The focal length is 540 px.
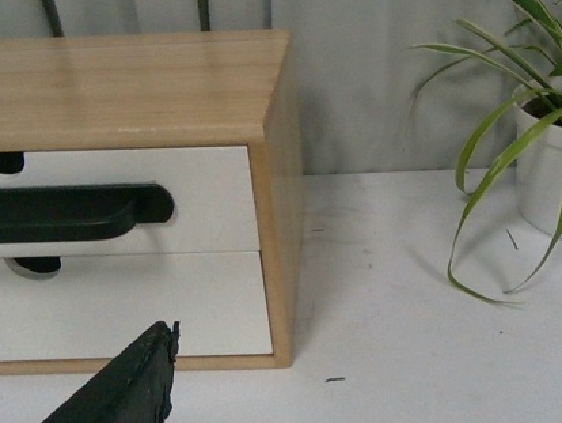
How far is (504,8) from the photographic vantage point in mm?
577

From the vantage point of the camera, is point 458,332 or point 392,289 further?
point 392,289

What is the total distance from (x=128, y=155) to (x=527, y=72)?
480 mm

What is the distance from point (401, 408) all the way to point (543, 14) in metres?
0.437

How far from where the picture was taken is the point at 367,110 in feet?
2.171

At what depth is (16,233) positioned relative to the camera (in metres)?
0.342

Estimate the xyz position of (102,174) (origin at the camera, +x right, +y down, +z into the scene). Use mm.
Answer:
(-112, -23, 352)

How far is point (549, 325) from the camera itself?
451mm

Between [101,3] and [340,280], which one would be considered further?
[101,3]

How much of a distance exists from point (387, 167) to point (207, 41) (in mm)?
302

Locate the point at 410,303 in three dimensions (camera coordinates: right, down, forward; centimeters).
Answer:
(12.0, 8.5, 49.3)

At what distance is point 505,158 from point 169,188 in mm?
305

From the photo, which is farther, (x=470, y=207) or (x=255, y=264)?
(x=470, y=207)

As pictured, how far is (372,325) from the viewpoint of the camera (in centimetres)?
47.4

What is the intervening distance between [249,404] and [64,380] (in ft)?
0.508

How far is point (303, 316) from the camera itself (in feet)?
1.617

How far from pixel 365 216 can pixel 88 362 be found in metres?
0.329

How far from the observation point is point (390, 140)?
684 millimetres

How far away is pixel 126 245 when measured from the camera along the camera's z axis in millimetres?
380

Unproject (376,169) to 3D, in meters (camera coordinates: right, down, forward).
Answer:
(0.128, -0.056, 0.711)

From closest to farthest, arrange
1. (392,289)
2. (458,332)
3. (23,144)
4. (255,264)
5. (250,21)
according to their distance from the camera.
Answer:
(23,144) → (255,264) → (458,332) → (392,289) → (250,21)

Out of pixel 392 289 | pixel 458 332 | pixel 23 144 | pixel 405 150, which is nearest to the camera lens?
pixel 23 144

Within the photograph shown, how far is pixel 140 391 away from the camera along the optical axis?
0.087 meters
